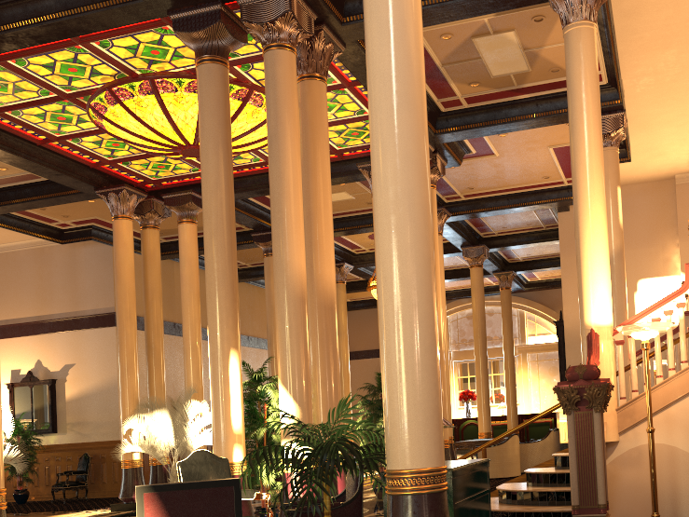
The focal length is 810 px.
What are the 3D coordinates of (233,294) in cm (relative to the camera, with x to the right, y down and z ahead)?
(-120, 42, 923)

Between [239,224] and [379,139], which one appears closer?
[379,139]

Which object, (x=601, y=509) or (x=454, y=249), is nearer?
(x=601, y=509)

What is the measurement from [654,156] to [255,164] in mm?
7873

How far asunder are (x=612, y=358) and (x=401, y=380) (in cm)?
445

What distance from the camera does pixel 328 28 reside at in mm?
10142

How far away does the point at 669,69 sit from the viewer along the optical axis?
1242 cm

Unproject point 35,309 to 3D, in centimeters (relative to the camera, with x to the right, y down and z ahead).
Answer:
(-739, 133, 2078)

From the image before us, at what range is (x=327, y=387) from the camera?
9.40 metres

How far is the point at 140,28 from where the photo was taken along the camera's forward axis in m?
10.7

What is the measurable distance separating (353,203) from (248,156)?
380 cm

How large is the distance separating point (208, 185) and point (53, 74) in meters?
3.81

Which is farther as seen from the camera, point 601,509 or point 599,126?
point 599,126

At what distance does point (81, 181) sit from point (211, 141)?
6.72 meters

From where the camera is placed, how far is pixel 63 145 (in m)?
14.6

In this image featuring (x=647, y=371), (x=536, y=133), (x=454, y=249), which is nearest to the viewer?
(x=647, y=371)

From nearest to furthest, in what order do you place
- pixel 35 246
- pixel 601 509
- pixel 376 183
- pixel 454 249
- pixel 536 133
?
pixel 376 183 → pixel 601 509 → pixel 536 133 → pixel 35 246 → pixel 454 249

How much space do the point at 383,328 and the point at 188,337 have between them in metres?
11.5

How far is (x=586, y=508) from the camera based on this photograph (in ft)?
21.0

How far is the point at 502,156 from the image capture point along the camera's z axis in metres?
15.7

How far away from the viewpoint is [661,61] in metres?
12.1

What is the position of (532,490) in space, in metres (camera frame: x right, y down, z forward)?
(1.82, 2.20, 7.40)

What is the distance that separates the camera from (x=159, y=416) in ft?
49.7
